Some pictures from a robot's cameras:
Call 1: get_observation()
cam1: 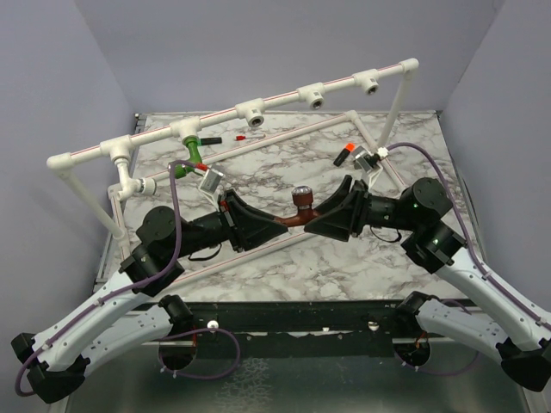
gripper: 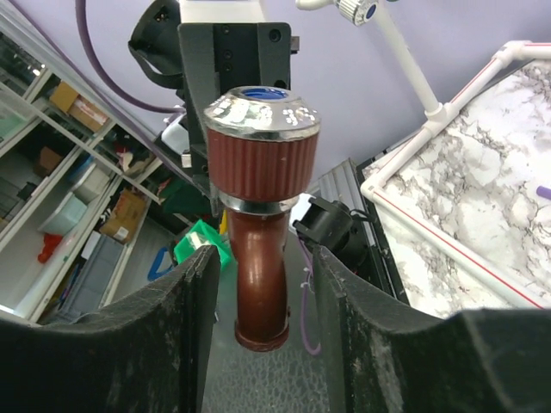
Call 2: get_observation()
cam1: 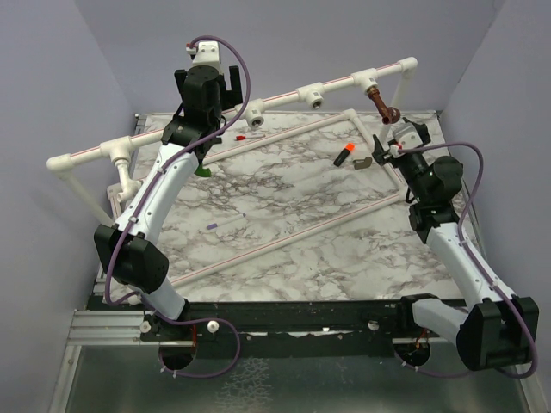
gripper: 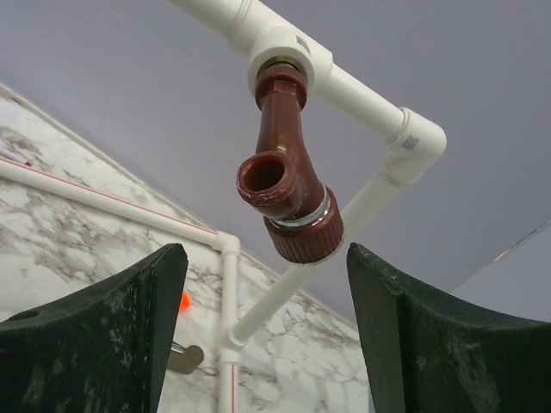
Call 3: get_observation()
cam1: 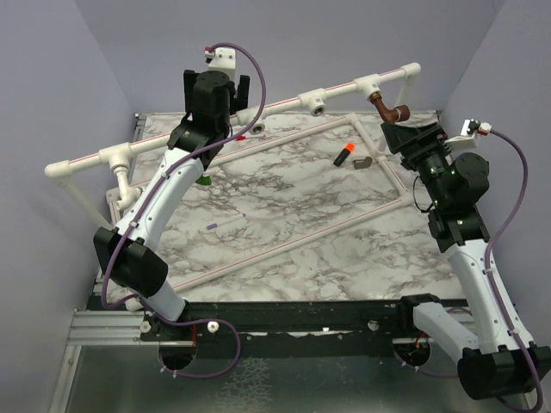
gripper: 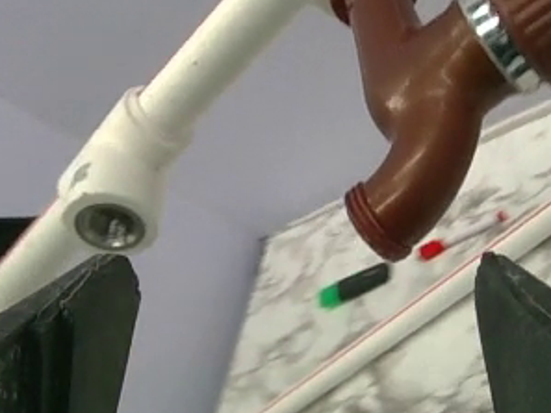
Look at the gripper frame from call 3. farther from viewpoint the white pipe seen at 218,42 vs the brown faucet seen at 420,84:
the white pipe
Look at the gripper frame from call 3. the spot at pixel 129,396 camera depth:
0.95 meters
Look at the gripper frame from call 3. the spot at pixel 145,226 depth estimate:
0.29 meters
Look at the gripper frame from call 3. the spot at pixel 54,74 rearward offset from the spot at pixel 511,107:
0.13 meters
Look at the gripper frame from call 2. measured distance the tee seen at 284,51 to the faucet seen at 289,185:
0.10 meters
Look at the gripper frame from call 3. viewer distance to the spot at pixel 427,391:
0.65 meters
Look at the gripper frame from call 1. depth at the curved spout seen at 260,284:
0.11 meters
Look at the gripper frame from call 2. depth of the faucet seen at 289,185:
0.10 meters
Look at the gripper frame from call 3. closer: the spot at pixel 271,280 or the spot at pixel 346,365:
the spot at pixel 346,365
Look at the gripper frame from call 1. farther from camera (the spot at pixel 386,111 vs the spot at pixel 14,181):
the spot at pixel 14,181
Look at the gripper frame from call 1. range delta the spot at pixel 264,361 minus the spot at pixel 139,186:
-2.24 meters
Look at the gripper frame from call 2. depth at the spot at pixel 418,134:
0.24 meters
